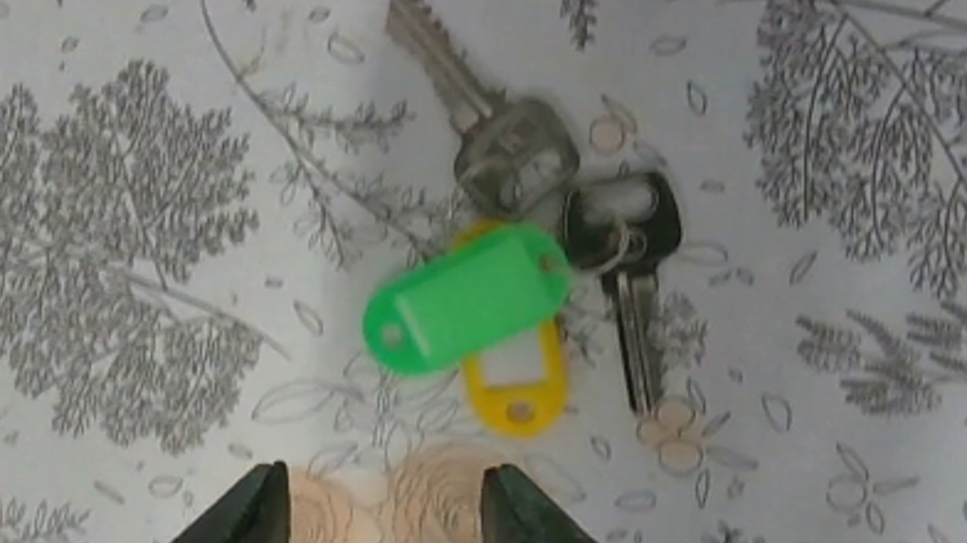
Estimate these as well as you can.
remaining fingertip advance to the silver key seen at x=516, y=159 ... 84 millimetres.
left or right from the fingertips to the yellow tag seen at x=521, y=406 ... Right.
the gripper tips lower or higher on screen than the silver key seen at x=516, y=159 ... Lower.
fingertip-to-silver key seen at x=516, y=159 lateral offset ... Right by 27 millimetres.
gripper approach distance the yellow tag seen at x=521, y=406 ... 50 millimetres.
